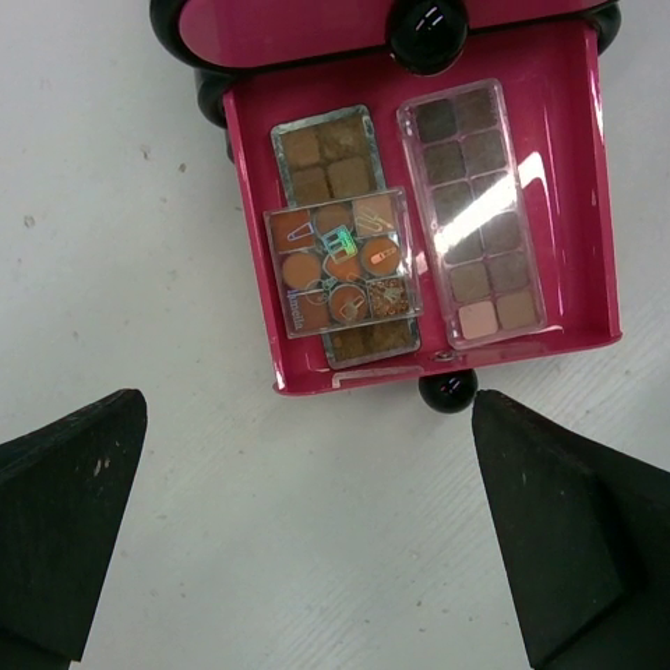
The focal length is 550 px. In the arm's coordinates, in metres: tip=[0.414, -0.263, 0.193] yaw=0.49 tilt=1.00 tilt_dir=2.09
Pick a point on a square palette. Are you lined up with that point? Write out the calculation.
Square palette: at (455, 131)
Going straight down, the gripper lands at: (336, 404)
Offset right in the image ≈ 0.065 m
Offset up in the image ≈ 0.135 m
Image right, in the arm's axes = (cos(yaw), sin(yaw)) = (cos(0.49), sin(0.49)) = (0.882, 0.471)
Image up, in the arm's axes = (-sin(yaw), cos(yaw)) = (-0.471, 0.882)
Move = offset right × image right + offset up × image up = 0.065 × (0.882, 0.471) + 0.135 × (-0.471, 0.882) = (-0.006, 0.150) m
New position = tip + move = (0.414, -0.263) + (-0.006, 0.150) = (0.408, -0.113) m
Distance to move = √((-0.006)² + 0.150²) = 0.150 m
Lined up (within 0.02 m)? 0.150 ≥ 0.02, so no
